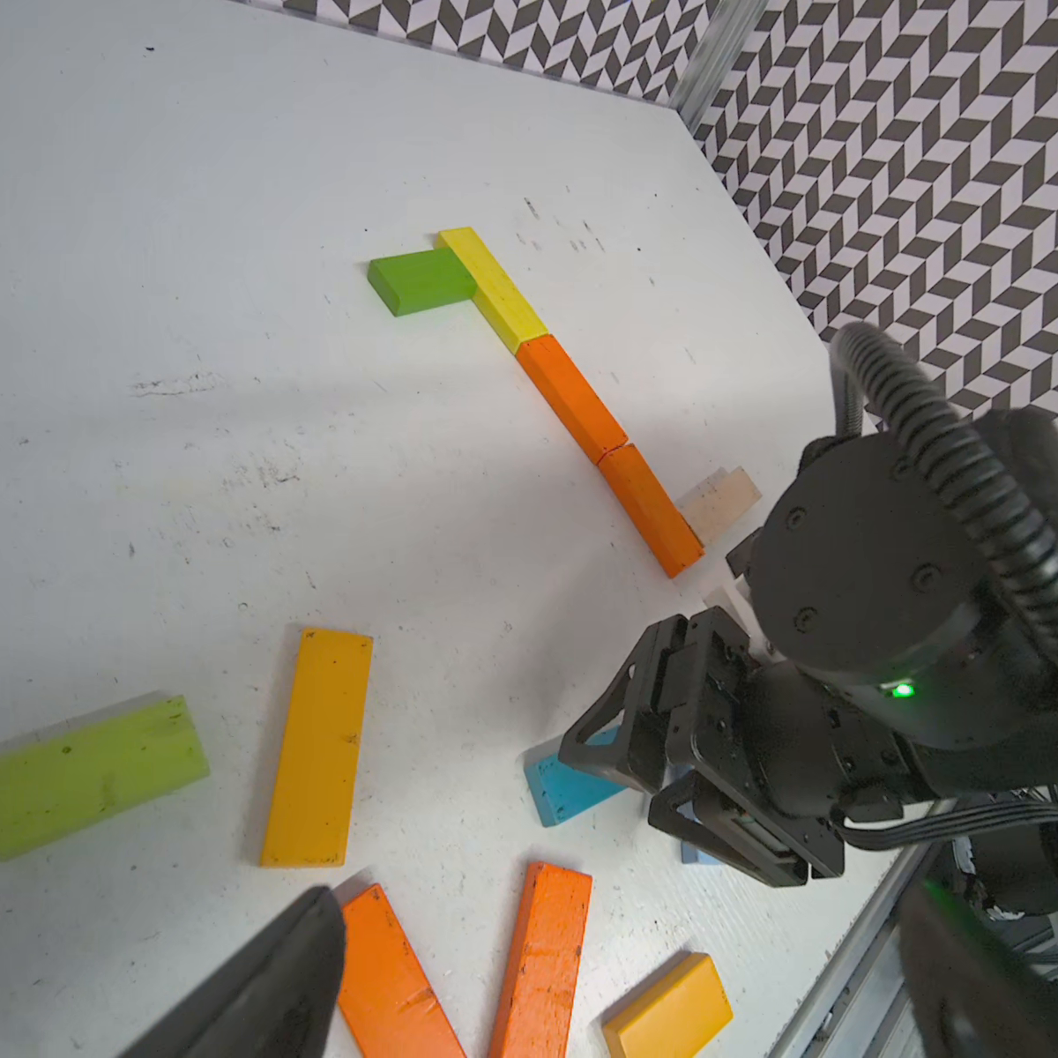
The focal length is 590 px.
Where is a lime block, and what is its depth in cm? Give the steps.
Pixel: (85, 774)
Edge pixels: (65, 729), (102, 820)
Size in pixels = sqrt((102 - 65)**2 + (820 - 729)**2) = 98 px
Actual size ~ 3.3 cm
Distance from the camera = focal length * actual size / size in pixels = 590 * 3.3 / 98 = 19.9 cm
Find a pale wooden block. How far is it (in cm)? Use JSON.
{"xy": [721, 499], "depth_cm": 45.1}
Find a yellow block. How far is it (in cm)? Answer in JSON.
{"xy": [318, 747], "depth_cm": 24.3}
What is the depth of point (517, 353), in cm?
40.5
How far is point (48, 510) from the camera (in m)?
0.240
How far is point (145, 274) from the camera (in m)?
0.302
